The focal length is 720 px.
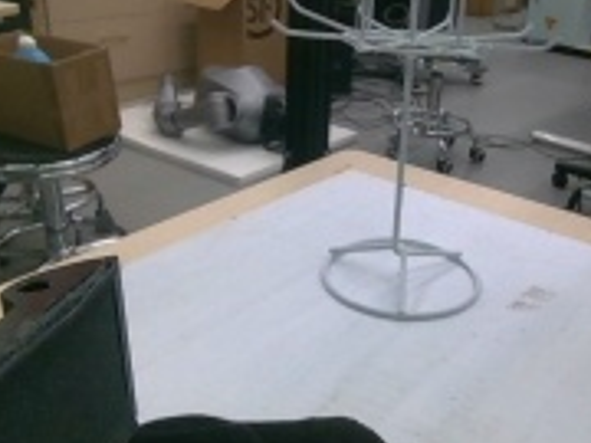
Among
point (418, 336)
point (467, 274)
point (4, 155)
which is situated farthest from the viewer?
point (4, 155)

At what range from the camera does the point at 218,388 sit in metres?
0.474

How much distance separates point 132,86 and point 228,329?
2.866m

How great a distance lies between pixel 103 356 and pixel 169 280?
52.8 centimetres

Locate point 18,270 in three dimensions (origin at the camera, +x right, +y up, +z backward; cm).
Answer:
(-64.3, -11.8, -175.5)

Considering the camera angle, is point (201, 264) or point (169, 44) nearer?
point (201, 264)

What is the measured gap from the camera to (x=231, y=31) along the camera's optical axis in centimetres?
313.1

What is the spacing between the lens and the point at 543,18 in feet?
15.560

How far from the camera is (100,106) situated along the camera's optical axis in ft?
5.008

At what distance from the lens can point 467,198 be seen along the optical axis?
818mm

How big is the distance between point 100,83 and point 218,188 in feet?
3.056

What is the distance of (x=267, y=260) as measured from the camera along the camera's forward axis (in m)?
0.639

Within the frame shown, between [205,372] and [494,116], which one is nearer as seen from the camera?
[205,372]

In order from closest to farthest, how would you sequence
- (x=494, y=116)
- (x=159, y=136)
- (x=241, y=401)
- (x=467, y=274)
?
1. (x=241, y=401)
2. (x=467, y=274)
3. (x=159, y=136)
4. (x=494, y=116)

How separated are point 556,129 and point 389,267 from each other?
2799 millimetres

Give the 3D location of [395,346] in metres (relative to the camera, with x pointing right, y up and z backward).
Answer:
(0.075, -0.092, -0.520)

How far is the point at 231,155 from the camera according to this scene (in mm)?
2596

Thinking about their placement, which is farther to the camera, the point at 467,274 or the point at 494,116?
the point at 494,116

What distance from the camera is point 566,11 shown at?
181.60 inches

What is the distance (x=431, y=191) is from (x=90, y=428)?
2.537ft

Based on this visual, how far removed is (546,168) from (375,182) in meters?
2.090

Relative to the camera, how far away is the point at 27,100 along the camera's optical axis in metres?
1.474

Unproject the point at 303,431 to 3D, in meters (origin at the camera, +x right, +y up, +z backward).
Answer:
(0.004, -0.087, -0.292)
